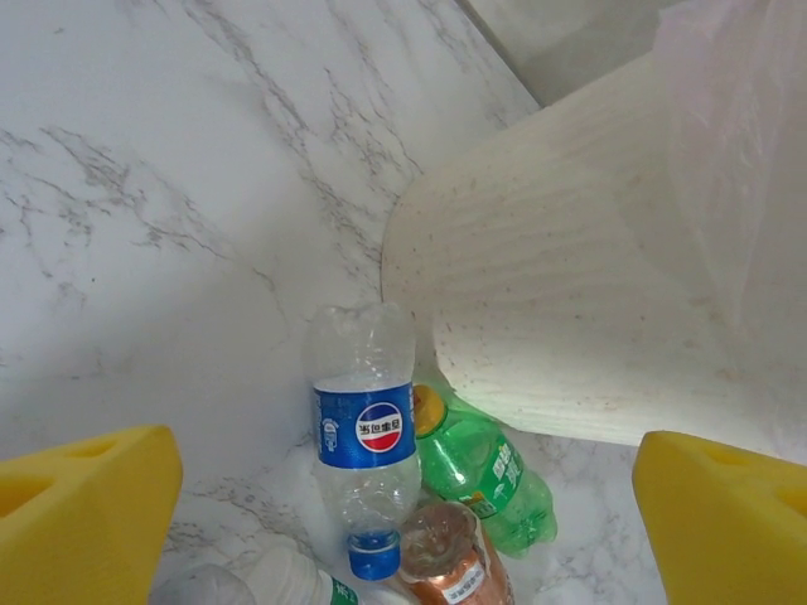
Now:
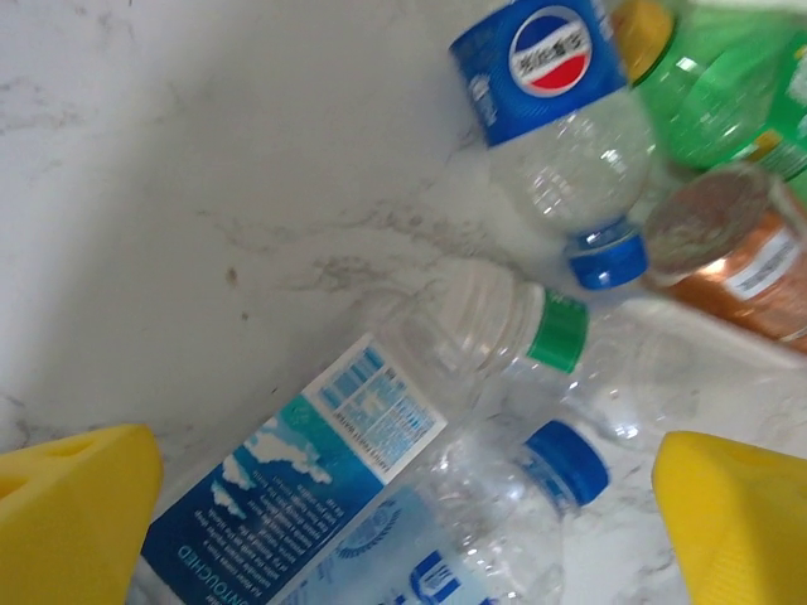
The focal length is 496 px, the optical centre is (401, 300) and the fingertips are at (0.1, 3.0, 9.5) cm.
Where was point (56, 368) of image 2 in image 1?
out of view
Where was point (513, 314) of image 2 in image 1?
[310, 602]
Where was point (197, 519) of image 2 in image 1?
out of view
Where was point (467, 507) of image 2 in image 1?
out of view
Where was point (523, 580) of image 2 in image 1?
out of view
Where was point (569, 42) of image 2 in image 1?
[391, 424]
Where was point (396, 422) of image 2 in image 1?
out of view
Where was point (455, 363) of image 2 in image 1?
out of view
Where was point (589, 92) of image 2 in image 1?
[394, 456]
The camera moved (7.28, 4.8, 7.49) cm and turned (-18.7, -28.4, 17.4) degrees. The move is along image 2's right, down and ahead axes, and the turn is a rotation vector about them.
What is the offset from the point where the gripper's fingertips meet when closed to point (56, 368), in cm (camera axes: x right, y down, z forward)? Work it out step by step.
Same point in image 1: out of view, so can't triangulate
Depth by eye ~ 17.8 cm
Right of the camera ~ -12.6 cm
Down from the camera ~ 2.5 cm
From the fingertips = (right, down, depth) - fingertips = (-12.6, 2.5, 17.8) - (0.1, 3.0, 9.5) = (-12.7, -0.5, 8.3) cm
Is that point where the fingertips would close? no
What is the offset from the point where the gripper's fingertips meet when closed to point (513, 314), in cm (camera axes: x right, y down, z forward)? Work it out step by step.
Same point in image 1: (310, 602)
Lens distortion: small
Corrected for the turn = (310, 602) rotated by (18.7, 28.4, -17.4) degrees = (624, 399)
Parallax in x = 624 - 513 = 111 px
Pixels from centre = 624 - 401 = 223 px
Depth = (focal length * move right - pixels from centre * move ahead) / parallax = (496 * 7.28 - 223 * 7.49) / 111 = (3610.88 - 1670.27) / 111 = 1940.61 / 111 = 17.5 cm
Right of the camera = (x - centre x) * depth / focal length = (513 - 401) * 17.5 / 496 = 4.0 cm
Down from the camera = (y - centre y) * depth / focal length = (314 - 300) * 17.5 / 496 = 0.5 cm
From the fingertips = (right, down, depth) - fingertips = (4.0, 0.5, 17.5) - (0.1, 3.0, 9.5) = (3.9, -2.5, 8.0) cm
Is that point where the fingertips would close? no
